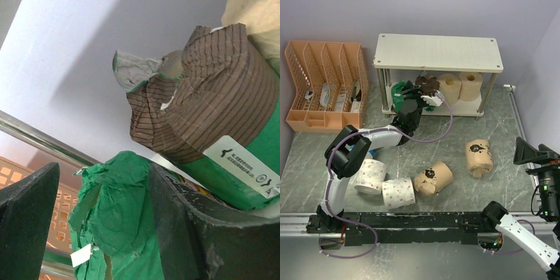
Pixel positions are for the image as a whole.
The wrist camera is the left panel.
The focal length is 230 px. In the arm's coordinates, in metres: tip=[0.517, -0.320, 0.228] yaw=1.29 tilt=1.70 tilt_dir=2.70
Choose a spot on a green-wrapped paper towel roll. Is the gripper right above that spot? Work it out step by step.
Green-wrapped paper towel roll: at (119, 204)
Spot straight below the gripper: (133, 180)
Gap right in the picture ≈ -0.016 m
Gap up in the picture ≈ -0.011 m
Picture right, in the arm's axes = (cos(yaw), sin(yaw)) = (cos(1.29), sin(1.29)) = (0.277, 0.961)
Picture up, in the arm's axes = (-sin(yaw), cos(yaw)) = (-0.961, 0.277)
Move = gap right × picture right + gap up × picture up = -0.016 × (0.277, 0.961) + (-0.011) × (-0.961, 0.277) = (0.006, -0.018) m
Goal = tip + move = (0.517, -0.320) + (0.006, -0.018) = (0.523, -0.338) m
Length of the move = √(0.006² + (-0.018)²) = 0.019 m
Lined up (within 0.02 m)? 0.019 < 0.02, so yes
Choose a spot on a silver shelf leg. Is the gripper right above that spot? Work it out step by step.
Silver shelf leg: at (32, 134)
Spot straight below the gripper: (133, 180)
Gap right in the picture ≈ -0.136 m
Gap up in the picture ≈ 0.151 m
Picture right, in the arm's axes = (cos(yaw), sin(yaw)) = (cos(1.29), sin(1.29)) = (0.277, 0.961)
Picture up, in the arm's axes = (-sin(yaw), cos(yaw)) = (-0.961, 0.277)
Move = gap right × picture right + gap up × picture up = -0.136 × (0.277, 0.961) + 0.151 × (-0.961, 0.277) = (-0.183, -0.089) m
Goal = tip + move = (0.517, -0.320) + (-0.183, -0.089) = (0.334, -0.409) m
Length of the move = √((-0.183)² + (-0.089)²) = 0.203 m
Lined up (within 0.02 m)? 0.203 ≥ 0.02, so no
